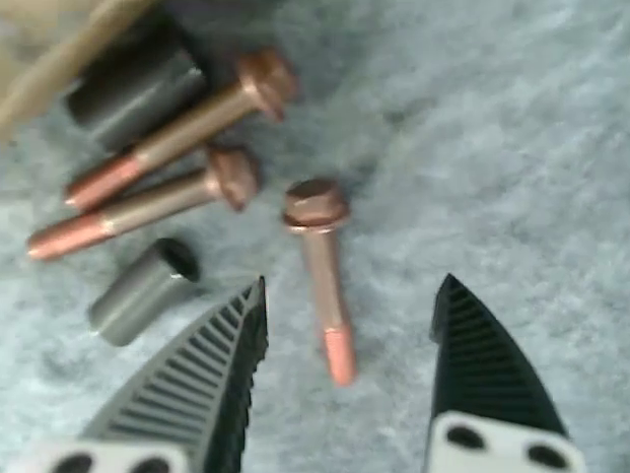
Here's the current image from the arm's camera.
**What is the depth value of the loose bolt at pixel [324, 264]?**
Looks like 0.142 m.

**Does point [256, 98] appear deeper in the image than point [318, 316]?**
No.

**Which is the more faraway one, point [243, 359] or point [375, 211]?**
It's point [375, 211].

